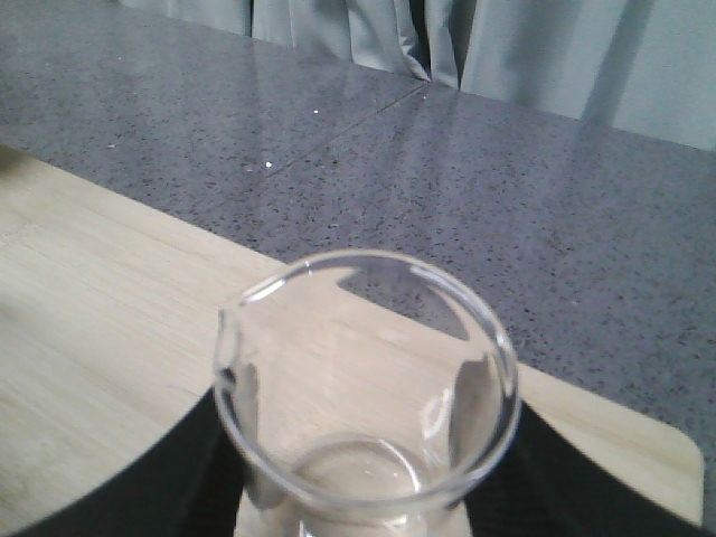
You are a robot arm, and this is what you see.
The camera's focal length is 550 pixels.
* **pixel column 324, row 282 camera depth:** 0.102 meters.
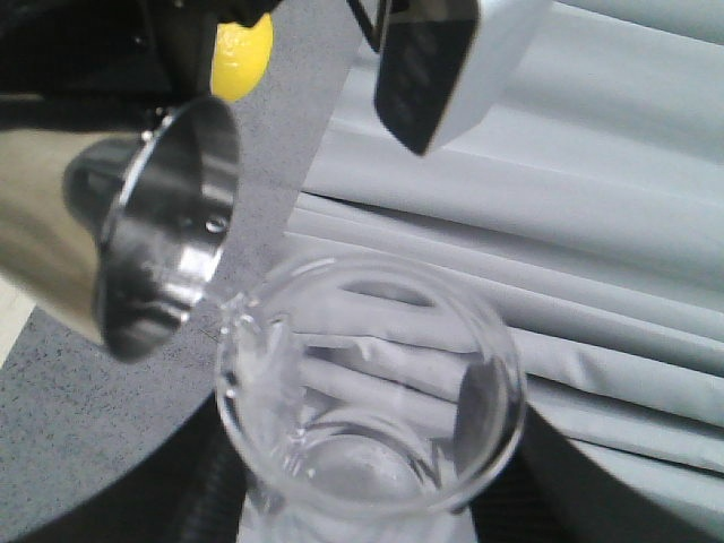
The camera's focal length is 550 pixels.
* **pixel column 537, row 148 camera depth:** 0.687 meters.
